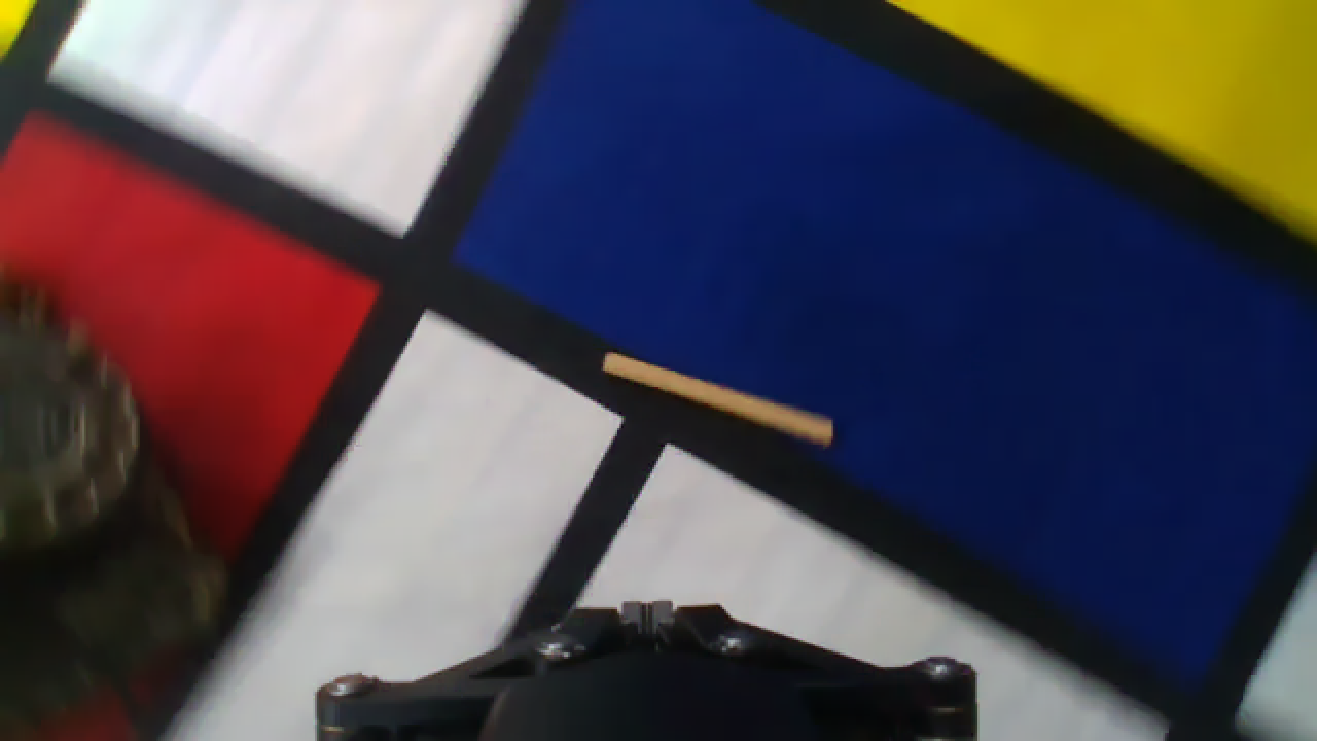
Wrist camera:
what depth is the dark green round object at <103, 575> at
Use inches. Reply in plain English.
Roughly 13.5 inches.
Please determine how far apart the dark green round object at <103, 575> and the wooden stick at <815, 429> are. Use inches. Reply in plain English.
I'd say 11.0 inches.
